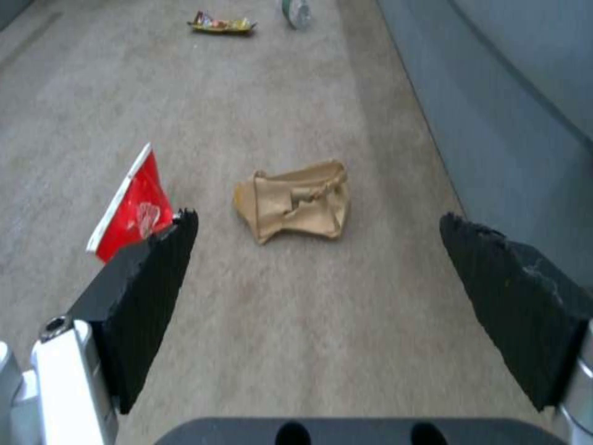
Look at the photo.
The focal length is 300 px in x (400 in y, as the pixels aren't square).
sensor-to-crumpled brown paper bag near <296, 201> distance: 43.7 centimetres
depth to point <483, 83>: 37.5 centimetres
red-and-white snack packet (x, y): <131, 207>
